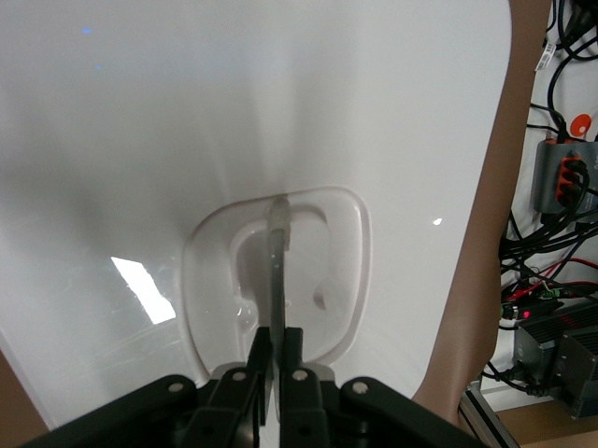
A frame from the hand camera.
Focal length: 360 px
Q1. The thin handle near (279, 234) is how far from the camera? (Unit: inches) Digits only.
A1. 7.1

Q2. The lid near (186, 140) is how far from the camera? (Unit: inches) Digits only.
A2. 7.2

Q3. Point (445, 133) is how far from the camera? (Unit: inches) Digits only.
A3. 8.8

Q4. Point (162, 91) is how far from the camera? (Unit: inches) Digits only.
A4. 6.7

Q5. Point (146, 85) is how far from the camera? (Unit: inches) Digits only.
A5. 6.6

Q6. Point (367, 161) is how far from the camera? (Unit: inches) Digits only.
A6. 8.4

